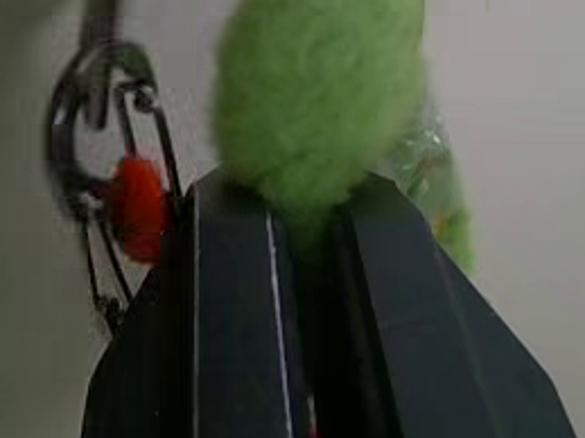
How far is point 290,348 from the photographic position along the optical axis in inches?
2.67

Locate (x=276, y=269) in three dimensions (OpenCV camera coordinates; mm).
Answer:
(-1, 4, 74)

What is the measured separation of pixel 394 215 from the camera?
8.0cm

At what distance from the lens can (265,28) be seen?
0.281 feet

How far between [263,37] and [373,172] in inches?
0.66

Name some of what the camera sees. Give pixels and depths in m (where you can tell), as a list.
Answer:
- small fuzzy lime-green plush keychain (312, 80): 0.084 m
- small metal clasp (98, 145)

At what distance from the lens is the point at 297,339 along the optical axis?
0.225 ft

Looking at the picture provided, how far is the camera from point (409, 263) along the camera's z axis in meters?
0.075

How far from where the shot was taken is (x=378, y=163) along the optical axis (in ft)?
0.285

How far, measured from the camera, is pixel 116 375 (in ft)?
0.226

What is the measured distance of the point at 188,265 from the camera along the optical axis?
0.241 ft

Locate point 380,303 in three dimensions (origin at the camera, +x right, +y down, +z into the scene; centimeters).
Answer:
(0.7, 0.6, 7.1)
